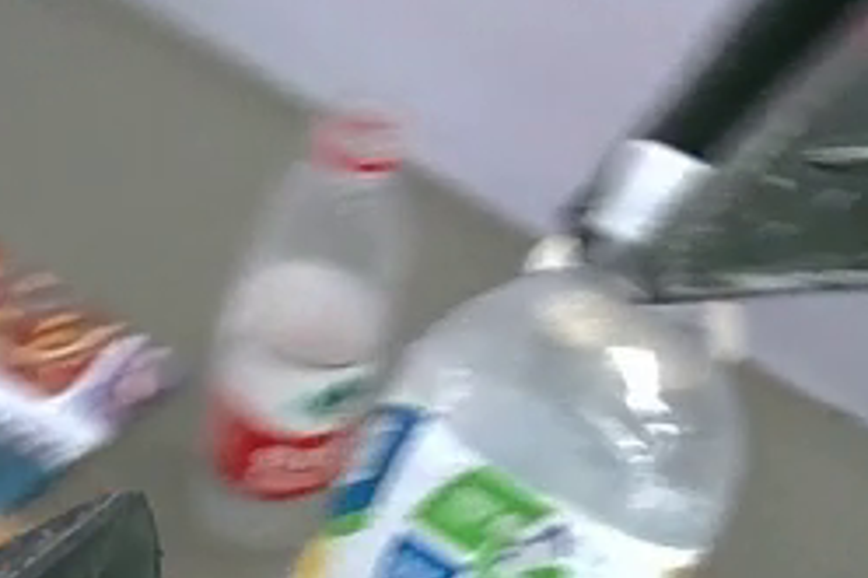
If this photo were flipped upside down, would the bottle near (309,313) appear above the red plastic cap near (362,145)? yes
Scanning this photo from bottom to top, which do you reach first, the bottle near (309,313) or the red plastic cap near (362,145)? the bottle
